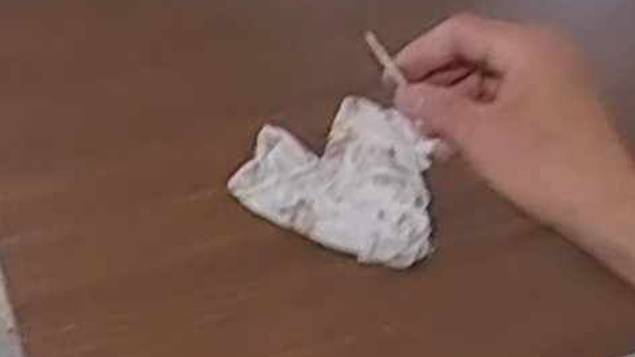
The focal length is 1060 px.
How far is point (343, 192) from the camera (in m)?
0.819
